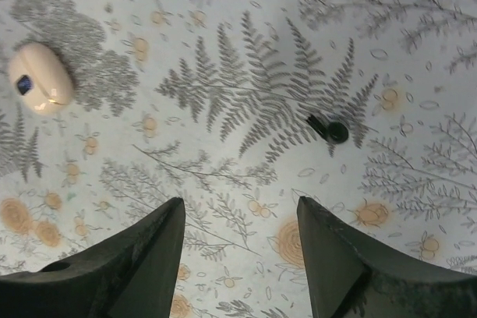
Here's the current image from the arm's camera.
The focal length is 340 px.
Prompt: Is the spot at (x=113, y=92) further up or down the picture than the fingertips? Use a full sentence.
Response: The spot at (x=113, y=92) is further up in the picture.

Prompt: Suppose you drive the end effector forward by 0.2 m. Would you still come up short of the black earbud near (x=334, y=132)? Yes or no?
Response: No

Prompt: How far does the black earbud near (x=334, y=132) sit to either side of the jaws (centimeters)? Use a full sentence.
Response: Compared with the fingertips, the black earbud near (x=334, y=132) sits off to the side by 6.2 cm right.

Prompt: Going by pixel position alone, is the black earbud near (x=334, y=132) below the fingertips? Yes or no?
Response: No.

